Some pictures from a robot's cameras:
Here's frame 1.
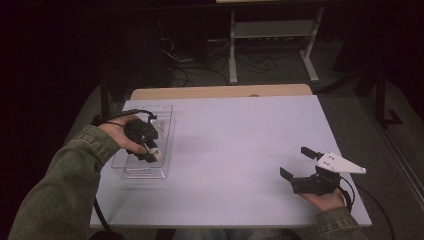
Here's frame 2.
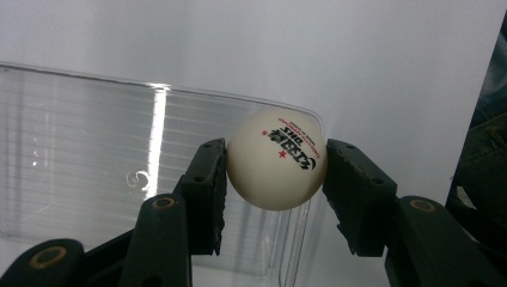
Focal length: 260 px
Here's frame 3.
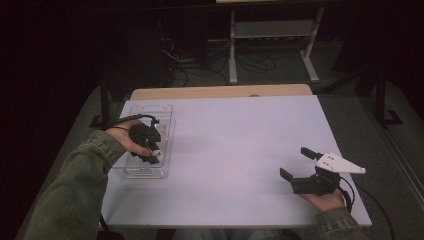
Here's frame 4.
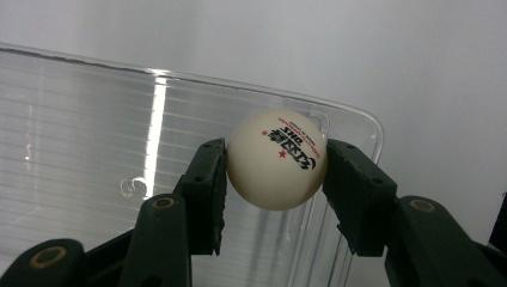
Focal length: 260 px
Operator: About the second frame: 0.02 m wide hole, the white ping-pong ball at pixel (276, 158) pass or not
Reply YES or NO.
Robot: NO.
